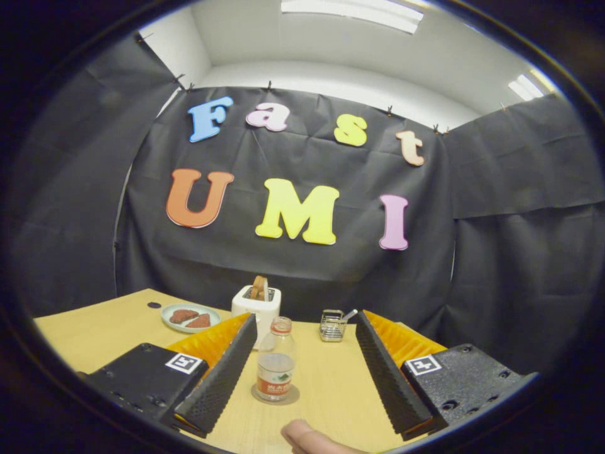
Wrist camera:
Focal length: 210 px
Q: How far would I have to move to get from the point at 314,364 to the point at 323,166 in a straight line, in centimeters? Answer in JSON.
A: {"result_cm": 89.7}
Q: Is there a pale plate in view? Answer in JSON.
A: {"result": true}
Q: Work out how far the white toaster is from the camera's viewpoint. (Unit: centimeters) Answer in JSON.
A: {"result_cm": 44.8}
